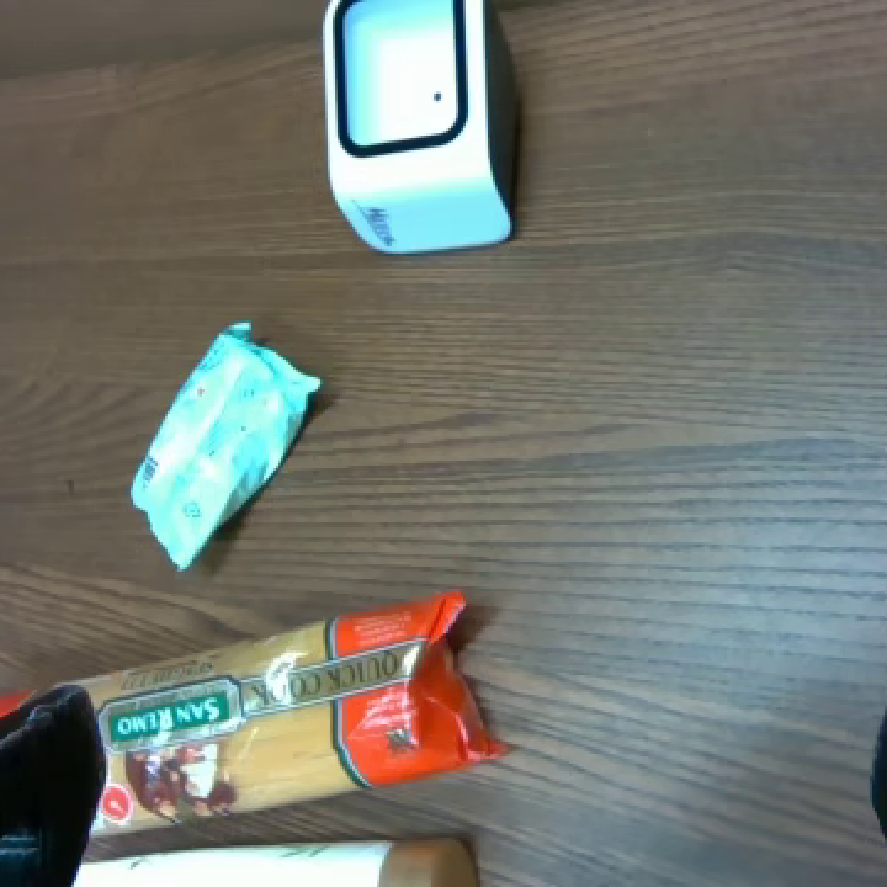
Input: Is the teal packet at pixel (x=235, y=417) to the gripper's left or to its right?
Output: left
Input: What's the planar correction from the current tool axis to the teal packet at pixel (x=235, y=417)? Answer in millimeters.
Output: 139 mm left / 100 mm down
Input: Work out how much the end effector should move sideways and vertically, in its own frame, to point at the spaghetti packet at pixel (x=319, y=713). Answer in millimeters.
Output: 74 mm left / 187 mm down
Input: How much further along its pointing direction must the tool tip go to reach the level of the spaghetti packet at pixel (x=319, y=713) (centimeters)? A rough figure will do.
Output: 20 cm
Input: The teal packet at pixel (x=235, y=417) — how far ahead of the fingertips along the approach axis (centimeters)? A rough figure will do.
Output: 33 cm
